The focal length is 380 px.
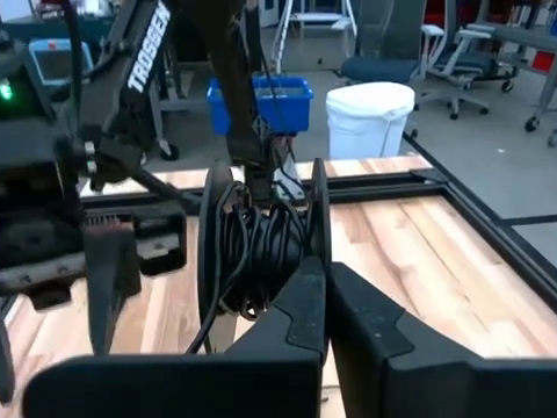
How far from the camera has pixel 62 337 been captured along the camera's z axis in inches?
18.42

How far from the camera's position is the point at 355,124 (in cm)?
174.2

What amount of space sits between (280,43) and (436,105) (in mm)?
1952

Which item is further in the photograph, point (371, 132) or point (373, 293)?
point (371, 132)

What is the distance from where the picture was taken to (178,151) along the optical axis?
258.7 centimetres

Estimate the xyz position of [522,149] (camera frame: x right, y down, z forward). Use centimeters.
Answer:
(179.4, -43.9, 267.9)

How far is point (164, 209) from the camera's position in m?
0.261

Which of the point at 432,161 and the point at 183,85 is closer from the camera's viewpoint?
the point at 432,161

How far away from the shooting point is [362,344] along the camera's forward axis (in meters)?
0.069

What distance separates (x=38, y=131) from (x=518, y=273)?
610 mm

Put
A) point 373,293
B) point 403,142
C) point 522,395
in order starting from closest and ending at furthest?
point 522,395, point 373,293, point 403,142

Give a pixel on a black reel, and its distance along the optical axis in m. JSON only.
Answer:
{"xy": [263, 245], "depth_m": 0.127}

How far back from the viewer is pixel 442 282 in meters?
0.535

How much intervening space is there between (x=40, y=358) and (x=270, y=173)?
1.404 ft

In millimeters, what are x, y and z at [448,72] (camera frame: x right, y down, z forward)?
(1451, -1162, 3141)

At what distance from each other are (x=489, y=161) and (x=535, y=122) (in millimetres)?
852

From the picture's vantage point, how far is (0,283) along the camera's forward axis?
0.734ft

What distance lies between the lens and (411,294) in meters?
0.517
